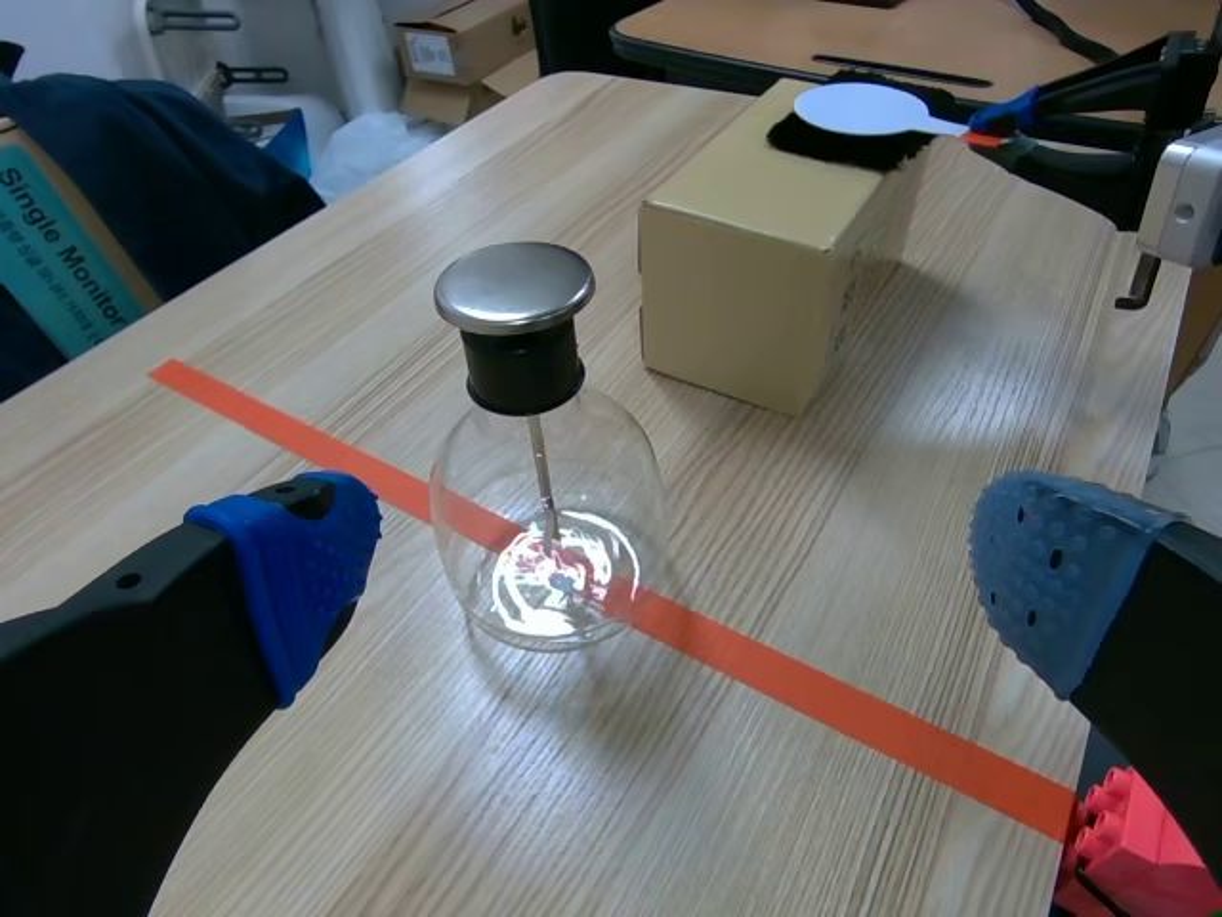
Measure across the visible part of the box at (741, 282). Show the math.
True span ~ 12.9 cm
Edge pixels: (685, 381), (812, 159)
Span in pixels = sqrt((812 - 685)**2 + (381 - 159)**2) = 256 px
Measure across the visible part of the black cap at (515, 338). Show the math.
True span ~ 5.6 cm
Edge pixels: (515, 243), (515, 415)
Span in pixels = 415 - 243 = 172 px
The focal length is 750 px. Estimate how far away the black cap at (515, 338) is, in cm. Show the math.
Depth = focal length * true span / span in pixels = 750 * 5.6 / 172 = 24.4 cm
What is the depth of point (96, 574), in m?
0.360
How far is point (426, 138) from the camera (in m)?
2.180
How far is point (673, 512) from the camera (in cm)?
36.2
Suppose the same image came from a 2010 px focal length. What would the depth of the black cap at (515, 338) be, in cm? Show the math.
Depth = focal length * true span / span in pixels = 2010 * 5.6 / 172 = 65.4 cm
